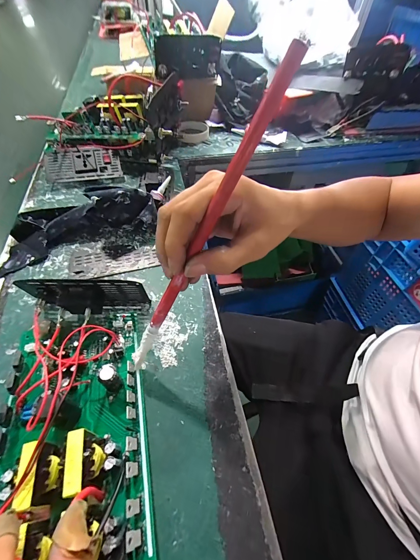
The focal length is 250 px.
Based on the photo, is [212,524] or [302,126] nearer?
[212,524]

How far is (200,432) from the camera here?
0.790 feet

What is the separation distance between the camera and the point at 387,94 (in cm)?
61.4

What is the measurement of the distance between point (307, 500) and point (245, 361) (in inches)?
8.17

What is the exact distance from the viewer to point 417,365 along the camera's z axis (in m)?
0.298

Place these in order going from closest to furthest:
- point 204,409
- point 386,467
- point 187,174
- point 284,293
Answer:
point 204,409
point 386,467
point 187,174
point 284,293

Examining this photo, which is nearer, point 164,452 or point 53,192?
point 164,452

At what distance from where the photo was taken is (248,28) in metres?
0.820

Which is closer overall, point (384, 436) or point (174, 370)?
point (174, 370)

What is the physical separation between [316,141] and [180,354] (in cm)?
61.2

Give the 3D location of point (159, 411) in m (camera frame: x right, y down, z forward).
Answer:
(-0.050, 0.132, 0.249)

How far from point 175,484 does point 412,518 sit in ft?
0.928

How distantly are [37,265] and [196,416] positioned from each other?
0.296 metres

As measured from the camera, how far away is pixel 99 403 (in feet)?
0.806

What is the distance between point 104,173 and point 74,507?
48.4 centimetres

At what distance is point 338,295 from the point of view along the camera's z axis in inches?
35.08

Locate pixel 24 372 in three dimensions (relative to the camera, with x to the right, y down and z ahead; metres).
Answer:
(-0.192, 0.096, 0.258)

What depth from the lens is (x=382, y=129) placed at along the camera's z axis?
0.652m

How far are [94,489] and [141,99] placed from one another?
57.6 cm

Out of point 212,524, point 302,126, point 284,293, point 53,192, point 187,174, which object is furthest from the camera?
point 284,293

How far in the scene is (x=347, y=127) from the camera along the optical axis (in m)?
0.627

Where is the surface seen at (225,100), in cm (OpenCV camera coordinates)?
(3.9, -45.4, 62.6)

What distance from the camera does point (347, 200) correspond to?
29.2 cm
